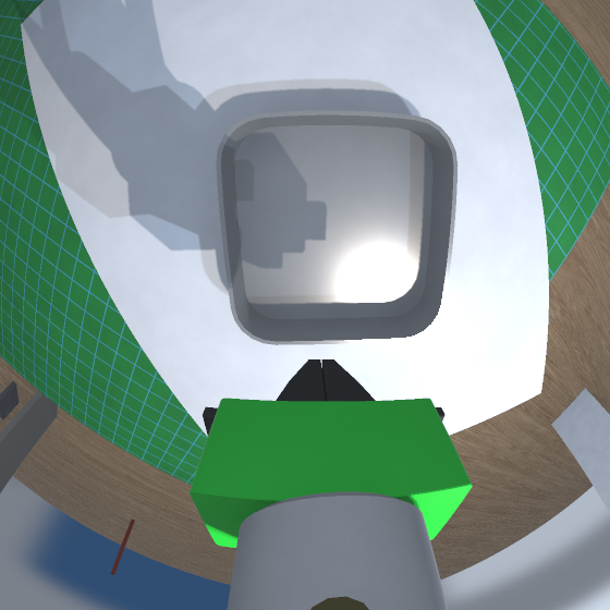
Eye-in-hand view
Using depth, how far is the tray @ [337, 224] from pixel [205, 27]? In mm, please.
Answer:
approx. 194 mm
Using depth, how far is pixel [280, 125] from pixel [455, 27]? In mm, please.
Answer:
approx. 172 mm
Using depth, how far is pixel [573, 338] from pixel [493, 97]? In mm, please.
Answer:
approx. 1550 mm
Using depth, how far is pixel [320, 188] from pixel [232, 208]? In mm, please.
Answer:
approx. 64 mm
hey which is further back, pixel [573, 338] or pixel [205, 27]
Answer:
pixel [573, 338]
